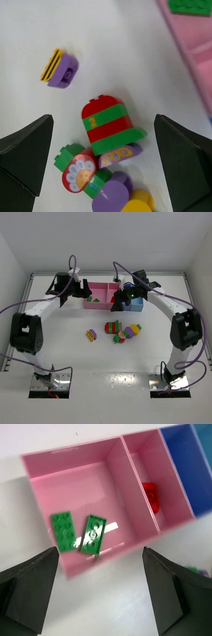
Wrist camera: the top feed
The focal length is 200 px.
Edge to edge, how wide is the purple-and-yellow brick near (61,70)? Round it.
2 inches.
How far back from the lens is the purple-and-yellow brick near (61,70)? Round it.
13 inches.
